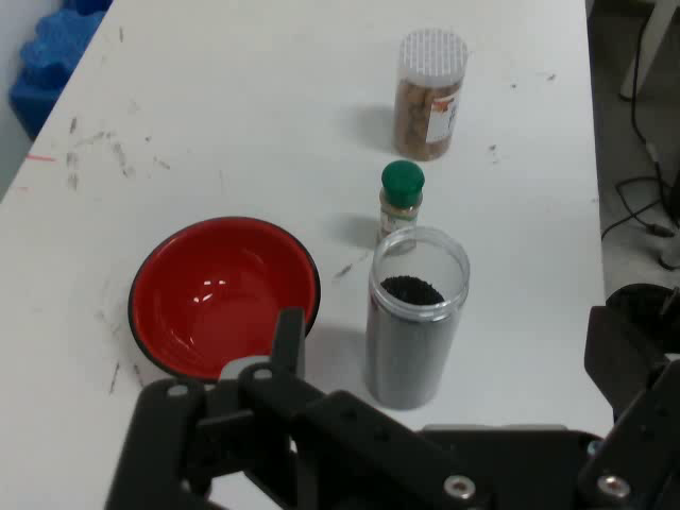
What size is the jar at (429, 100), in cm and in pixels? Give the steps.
True size ≈ 12.9 cm
Edge pixels: (425, 159), (435, 29)
Size in pixels = √((435 - 425)² + (159 - 29)²) = 130 px
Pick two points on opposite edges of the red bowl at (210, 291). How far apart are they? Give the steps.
True size ≈ 15.4 cm
Edge pixels: (134, 336), (306, 252)
Size in pixels = √((306 - 134)² + (336 - 252)²) = 191 px
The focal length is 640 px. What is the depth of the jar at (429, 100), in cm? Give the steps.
Depth = focal length × true size / size in pixels = 640 × 12.9 / 130 = 63.5 cm
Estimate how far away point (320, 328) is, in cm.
57.7
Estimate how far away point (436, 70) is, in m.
0.582
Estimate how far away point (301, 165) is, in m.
0.679
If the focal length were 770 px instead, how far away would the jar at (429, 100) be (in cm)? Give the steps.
Depth = focal length × true size / size in pixels = 770 × 12.9 / 130 = 76.4 cm
